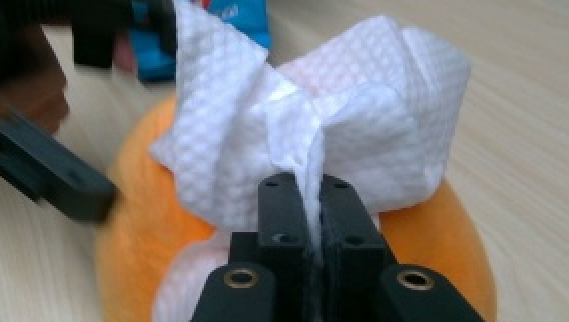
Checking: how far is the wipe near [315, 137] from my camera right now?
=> 97 millimetres
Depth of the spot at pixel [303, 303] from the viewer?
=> 77 millimetres
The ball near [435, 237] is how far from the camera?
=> 127 millimetres
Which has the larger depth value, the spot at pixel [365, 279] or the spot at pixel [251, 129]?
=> the spot at pixel [251, 129]
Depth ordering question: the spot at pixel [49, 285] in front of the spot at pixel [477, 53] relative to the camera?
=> yes
